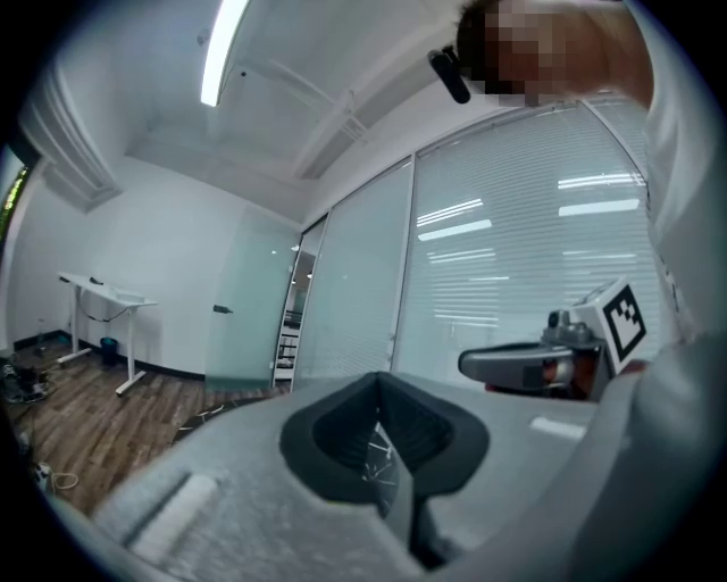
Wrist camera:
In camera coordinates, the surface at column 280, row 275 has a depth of 7 ft.
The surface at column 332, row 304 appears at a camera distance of 4 ft.
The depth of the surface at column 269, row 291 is 7 ft.
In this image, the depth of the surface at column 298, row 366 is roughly 5 ft.
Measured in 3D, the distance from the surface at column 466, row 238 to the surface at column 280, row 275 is 8 ft.
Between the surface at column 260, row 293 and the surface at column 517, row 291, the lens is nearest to the surface at column 517, row 291.
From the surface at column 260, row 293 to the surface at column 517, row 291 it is 8 ft.
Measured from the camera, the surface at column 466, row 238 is 2 ft away.
